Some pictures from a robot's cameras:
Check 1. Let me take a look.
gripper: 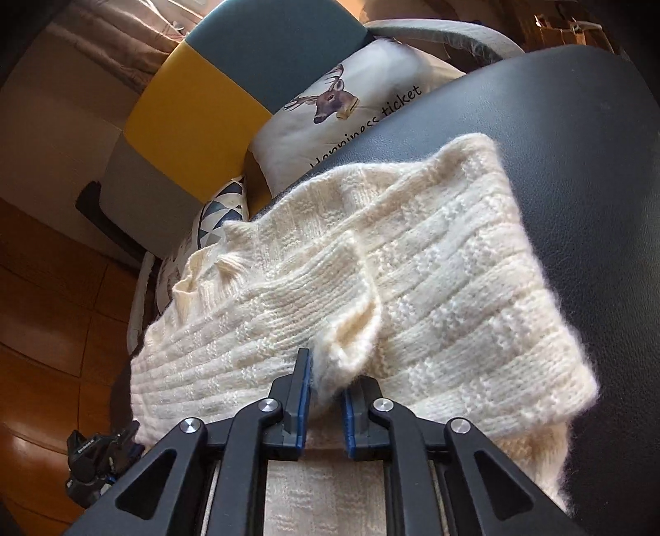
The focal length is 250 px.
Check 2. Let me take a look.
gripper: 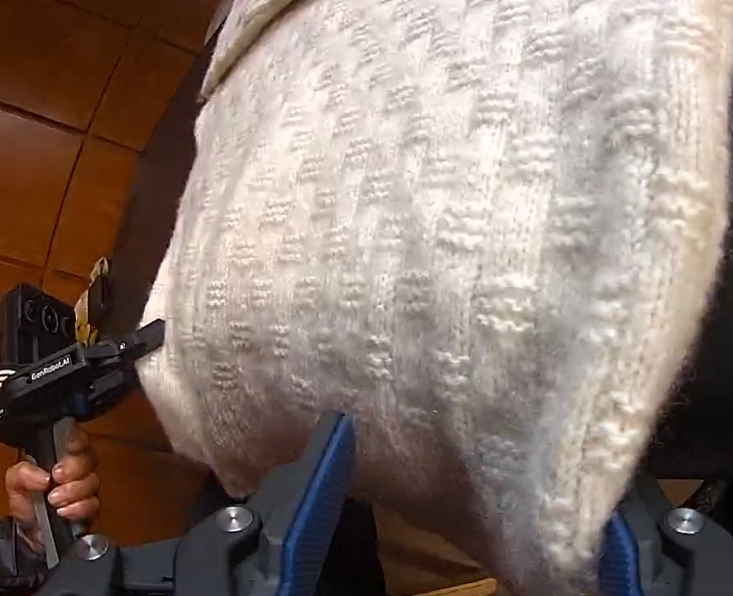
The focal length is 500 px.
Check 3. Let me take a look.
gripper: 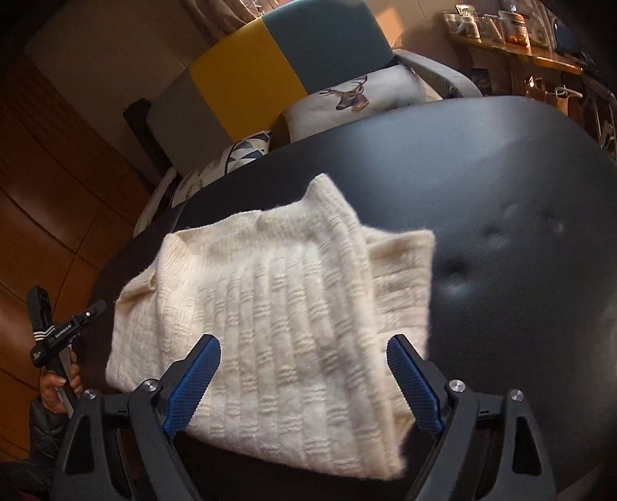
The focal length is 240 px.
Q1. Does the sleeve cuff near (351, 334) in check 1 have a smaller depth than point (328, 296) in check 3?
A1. Yes.

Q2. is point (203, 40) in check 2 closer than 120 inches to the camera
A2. Yes.

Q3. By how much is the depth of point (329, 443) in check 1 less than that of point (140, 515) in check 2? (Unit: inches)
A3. 42.4 inches.

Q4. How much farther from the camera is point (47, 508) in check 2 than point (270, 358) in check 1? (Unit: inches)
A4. 7.0 inches.

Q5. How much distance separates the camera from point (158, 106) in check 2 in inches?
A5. Around 52.9 inches.

